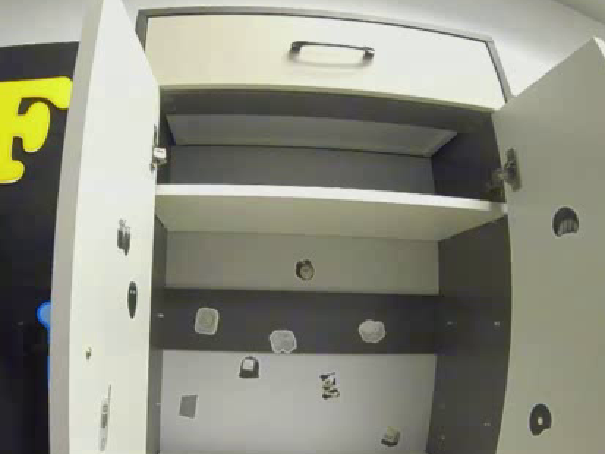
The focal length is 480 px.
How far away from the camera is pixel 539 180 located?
0.50m

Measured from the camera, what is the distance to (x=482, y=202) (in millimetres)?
552

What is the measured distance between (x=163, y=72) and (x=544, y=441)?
0.64 m

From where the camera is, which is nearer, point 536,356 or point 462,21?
point 536,356

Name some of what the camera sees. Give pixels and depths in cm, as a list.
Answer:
- dark handle (330, 50): 59.3 cm

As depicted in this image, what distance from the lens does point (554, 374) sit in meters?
0.41

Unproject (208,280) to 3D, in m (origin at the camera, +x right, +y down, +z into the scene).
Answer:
(-0.144, 0.093, 0.706)

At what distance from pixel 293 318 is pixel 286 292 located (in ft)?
0.16

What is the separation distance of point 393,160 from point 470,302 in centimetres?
31.4

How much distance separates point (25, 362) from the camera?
26.27 inches

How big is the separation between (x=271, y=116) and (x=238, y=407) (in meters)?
0.49

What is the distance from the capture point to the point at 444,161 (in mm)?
759

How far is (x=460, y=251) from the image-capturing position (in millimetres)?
685

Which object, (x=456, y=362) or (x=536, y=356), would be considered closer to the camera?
(x=536, y=356)

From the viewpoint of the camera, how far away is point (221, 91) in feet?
1.89

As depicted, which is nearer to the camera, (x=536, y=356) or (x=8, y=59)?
(x=536, y=356)

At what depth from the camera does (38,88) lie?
0.81 meters

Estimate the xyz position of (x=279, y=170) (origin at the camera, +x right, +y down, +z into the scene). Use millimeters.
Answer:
(-36, -106, 772)
